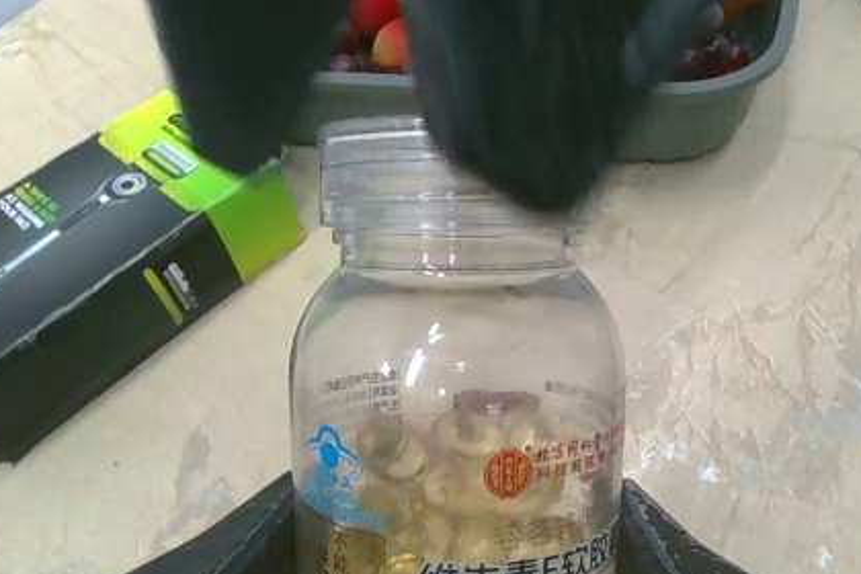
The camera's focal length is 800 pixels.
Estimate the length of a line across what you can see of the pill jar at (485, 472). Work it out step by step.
Physical size ~ 4.6 cm
Endpoints: (294, 465), (620, 477)
Size in the image = sqrt((620 - 294)**2 + (477 - 465)**2) = 326 px
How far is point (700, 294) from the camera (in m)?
0.389
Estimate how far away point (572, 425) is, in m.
0.106
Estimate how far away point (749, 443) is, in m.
0.341
